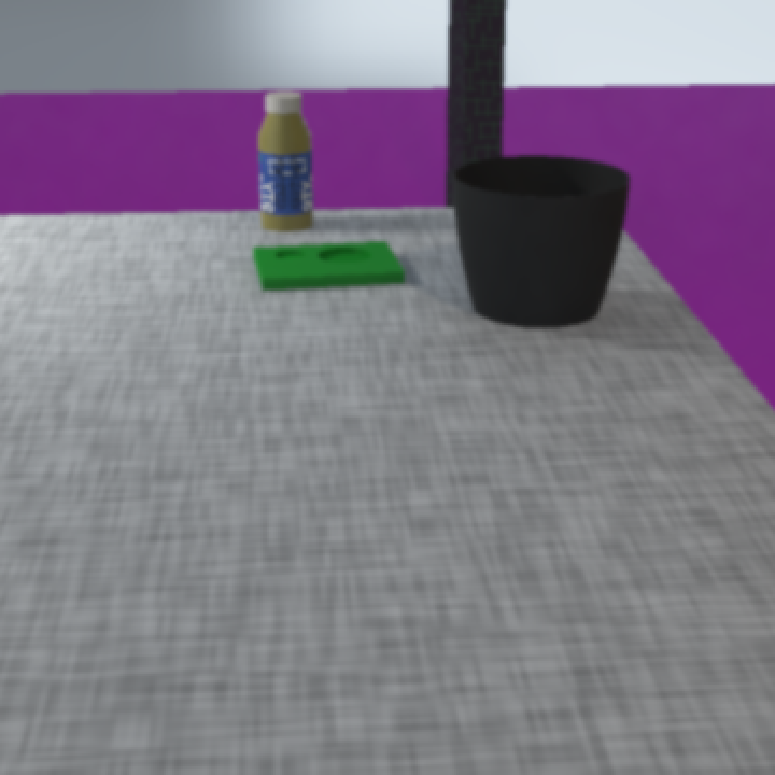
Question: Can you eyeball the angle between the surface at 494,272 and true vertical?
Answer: 11 deg

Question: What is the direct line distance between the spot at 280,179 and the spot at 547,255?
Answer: 12.9in

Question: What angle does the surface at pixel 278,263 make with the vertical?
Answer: 87 deg

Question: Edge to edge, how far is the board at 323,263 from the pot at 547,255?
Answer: 2.3in

